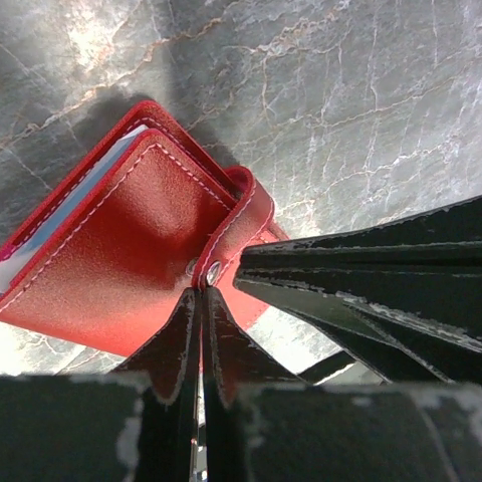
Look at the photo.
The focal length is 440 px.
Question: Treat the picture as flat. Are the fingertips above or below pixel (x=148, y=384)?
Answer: Above.

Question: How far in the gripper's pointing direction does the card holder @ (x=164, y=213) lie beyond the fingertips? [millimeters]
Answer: 8 mm.

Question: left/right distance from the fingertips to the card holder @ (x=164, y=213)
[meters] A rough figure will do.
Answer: Left by 0.01 m.

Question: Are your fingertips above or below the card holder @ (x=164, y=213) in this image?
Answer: Below.

